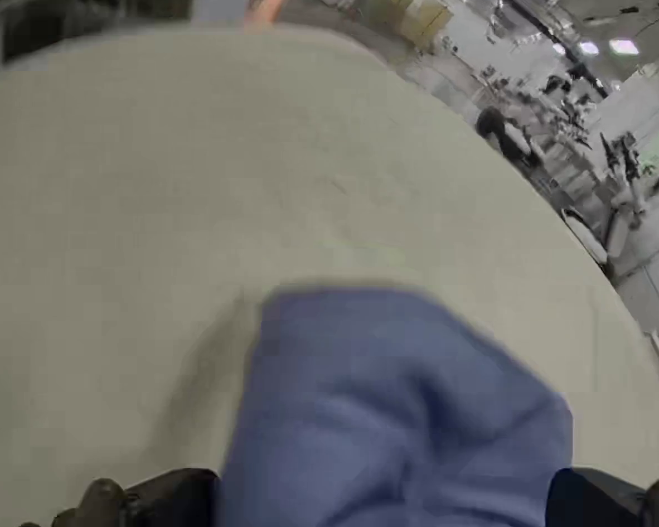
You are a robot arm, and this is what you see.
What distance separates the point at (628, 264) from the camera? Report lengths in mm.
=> 2477
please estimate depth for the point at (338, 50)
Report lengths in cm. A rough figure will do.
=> 68
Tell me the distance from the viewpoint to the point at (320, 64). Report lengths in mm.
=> 535
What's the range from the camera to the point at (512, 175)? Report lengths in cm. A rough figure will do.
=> 81
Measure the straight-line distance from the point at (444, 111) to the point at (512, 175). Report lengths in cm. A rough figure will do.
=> 27
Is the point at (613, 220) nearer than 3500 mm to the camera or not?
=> yes
